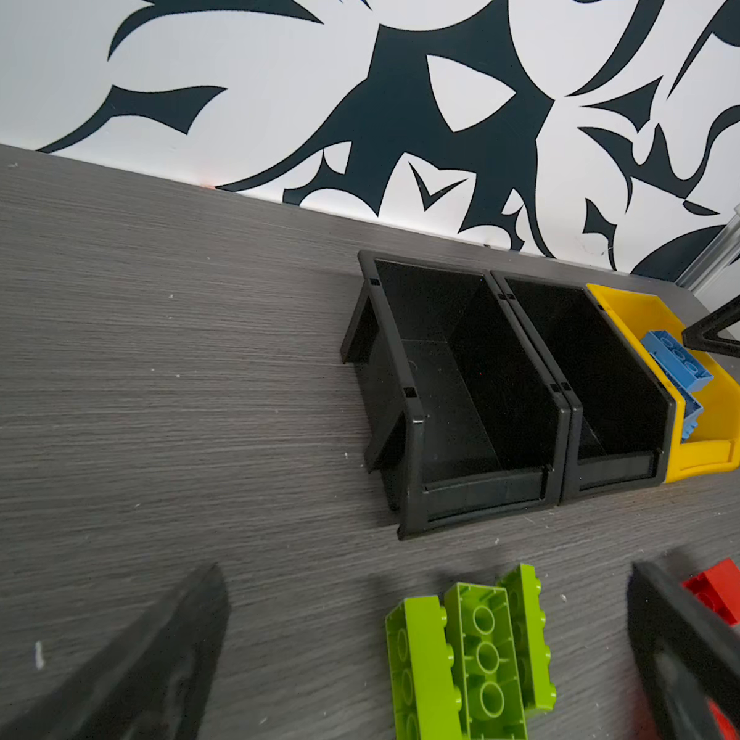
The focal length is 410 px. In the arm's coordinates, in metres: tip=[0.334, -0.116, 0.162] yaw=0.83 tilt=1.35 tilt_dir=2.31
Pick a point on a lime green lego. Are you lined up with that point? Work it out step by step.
Lime green lego: at (425, 692)
Going straight down, the gripper lands at: (299, 725)
Error right in the picture ≈ 0.048 m
Error up in the picture ≈ 0.008 m
Picture right, in the arm's axes = (cos(yaw), sin(yaw)) = (cos(0.83), sin(0.83)) = (0.675, 0.738)
Picture up, in the arm's axes = (-sin(yaw), cos(yaw)) = (-0.738, 0.675)
Move = error right × picture right + error up × picture up = 0.048 × (0.675, 0.738) + 0.008 × (-0.738, 0.675) = (0.026, 0.041) m
Goal = tip + move = (0.334, -0.116) + (0.026, 0.041) = (0.360, -0.075) m
Length of the move = √(0.026² + 0.041²) = 0.049 m
Lined up (within 0.02 m)? 0.049 ≥ 0.02, so no
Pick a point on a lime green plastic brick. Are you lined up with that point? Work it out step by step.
Lime green plastic brick: at (478, 630)
Going straight down, the gripper lands at: (299, 725)
Error right in the picture ≈ 0.082 m
Error up in the picture ≈ 0.037 m
Picture right, in the arm's axes = (cos(yaw), sin(yaw)) = (cos(0.83), sin(0.83)) = (0.675, 0.738)
Picture up, in the arm's axes = (-sin(yaw), cos(yaw)) = (-0.738, 0.675)
Move = error right × picture right + error up × picture up = 0.082 × (0.675, 0.738) + 0.037 × (-0.738, 0.675) = (0.028, 0.085) m
Goal = tip + move = (0.334, -0.116) + (0.028, 0.085) = (0.362, -0.031) m
Length of the move = √(0.028² + 0.085²) = 0.089 m
Lined up (within 0.02 m)? 0.089 ≥ 0.02, so no
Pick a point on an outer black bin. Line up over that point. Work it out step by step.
Outer black bin: at (466, 404)
Going straight down, the gripper lands at: (299, 725)
Error right in the picture ≈ 0.098 m
Error up in the picture ≈ 0.207 m
Picture right, in the arm's axes = (cos(yaw), sin(yaw)) = (cos(0.83), sin(0.83)) = (0.675, 0.738)
Picture up, in the arm's axes = (-sin(yaw), cos(yaw)) = (-0.738, 0.675)
Move = error right × picture right + error up × picture up = 0.098 × (0.675, 0.738) + 0.207 × (-0.738, 0.675) = (-0.087, 0.212) m
Goal = tip + move = (0.334, -0.116) + (-0.087, 0.212) = (0.247, 0.096) m
Length of the move = √((-0.087)² + 0.212²) = 0.229 m
Already lined up (within 0.02 m)? 0.229 ≥ 0.02, so no
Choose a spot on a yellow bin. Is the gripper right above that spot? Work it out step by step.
Yellow bin: at (713, 451)
Going straight down, the gripper lands at: (299, 725)
Error right in the picture ≈ 0.330 m
Error up in the picture ≈ 0.196 m
Picture right, in the arm's axes = (cos(yaw), sin(yaw)) = (cos(0.83), sin(0.83)) = (0.675, 0.738)
Picture up, in the arm's axes = (-sin(yaw), cos(yaw)) = (-0.738, 0.675)
Move = error right × picture right + error up × picture up = 0.330 × (0.675, 0.738) + 0.196 × (-0.738, 0.675) = (0.078, 0.376) m
Goal = tip + move = (0.334, -0.116) + (0.078, 0.376) = (0.412, 0.260) m
Length of the move = √(0.078² + 0.376²) = 0.384 m
Lined up (within 0.02 m)? 0.384 ≥ 0.02, so no
